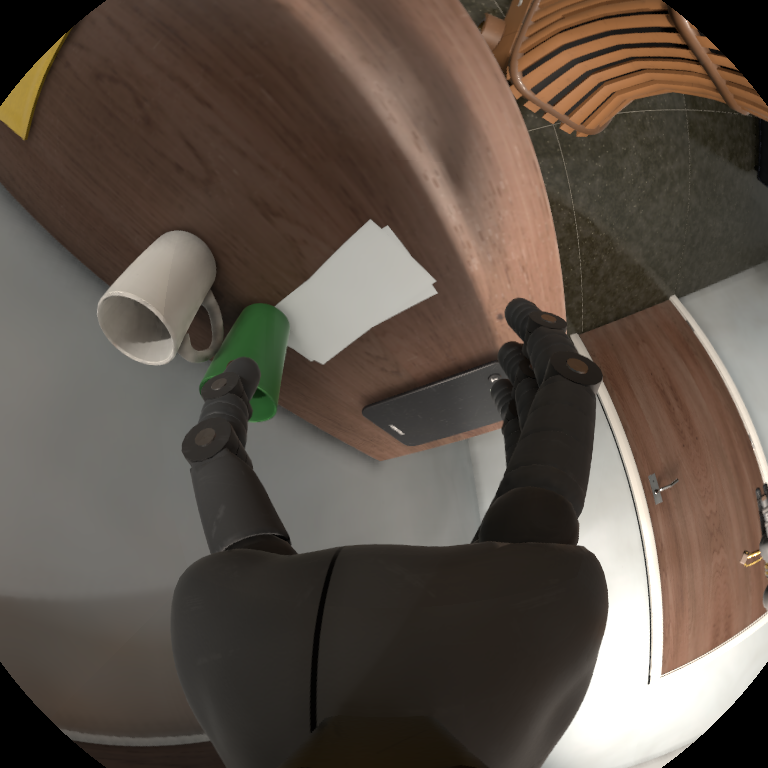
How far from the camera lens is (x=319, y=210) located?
192 millimetres

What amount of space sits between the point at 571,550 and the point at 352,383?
1.183 ft

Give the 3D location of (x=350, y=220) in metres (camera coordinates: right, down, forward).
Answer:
(-0.027, -0.130, 0.201)

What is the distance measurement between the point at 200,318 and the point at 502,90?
0.354 m

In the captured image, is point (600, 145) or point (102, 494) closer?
point (102, 494)

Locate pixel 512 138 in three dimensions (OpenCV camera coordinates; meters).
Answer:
(0.094, -0.179, 0.139)

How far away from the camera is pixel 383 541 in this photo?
54.0cm

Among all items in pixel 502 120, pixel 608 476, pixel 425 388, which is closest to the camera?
pixel 502 120

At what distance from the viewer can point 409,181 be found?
17.5 centimetres

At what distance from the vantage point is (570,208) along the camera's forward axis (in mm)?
838

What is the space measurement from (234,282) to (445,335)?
0.231m

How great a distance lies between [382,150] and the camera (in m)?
0.154

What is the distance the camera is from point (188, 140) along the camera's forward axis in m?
0.121

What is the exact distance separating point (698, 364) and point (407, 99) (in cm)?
192.0

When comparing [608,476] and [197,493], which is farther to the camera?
[608,476]

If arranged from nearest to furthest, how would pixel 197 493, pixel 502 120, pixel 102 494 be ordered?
pixel 197 493 < pixel 502 120 < pixel 102 494

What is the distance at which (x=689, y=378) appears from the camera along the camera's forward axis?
0.915 metres

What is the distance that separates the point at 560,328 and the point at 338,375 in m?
0.305

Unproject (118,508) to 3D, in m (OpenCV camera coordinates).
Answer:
(-0.254, 0.119, 0.170)

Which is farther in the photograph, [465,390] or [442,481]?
[442,481]

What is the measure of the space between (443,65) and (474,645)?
0.814 feet

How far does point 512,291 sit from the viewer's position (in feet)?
0.857

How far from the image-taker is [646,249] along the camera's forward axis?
2.983 ft
